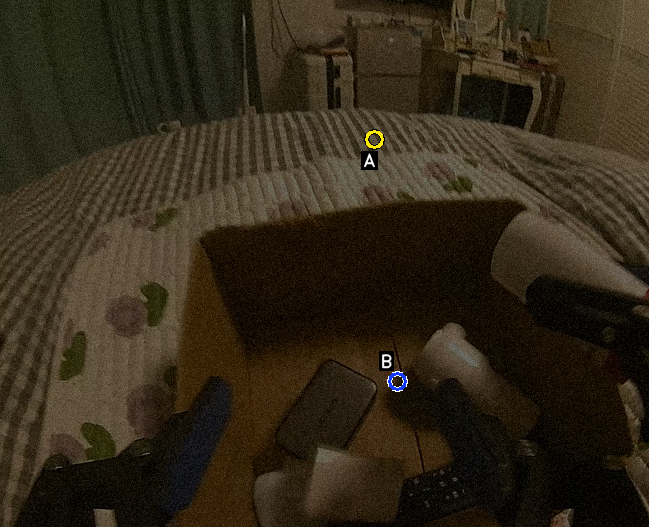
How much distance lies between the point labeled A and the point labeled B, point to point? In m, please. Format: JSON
{"estimate_m": 0.351}
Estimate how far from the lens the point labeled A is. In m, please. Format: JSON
{"estimate_m": 0.452}
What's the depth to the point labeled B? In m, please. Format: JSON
{"estimate_m": 0.227}
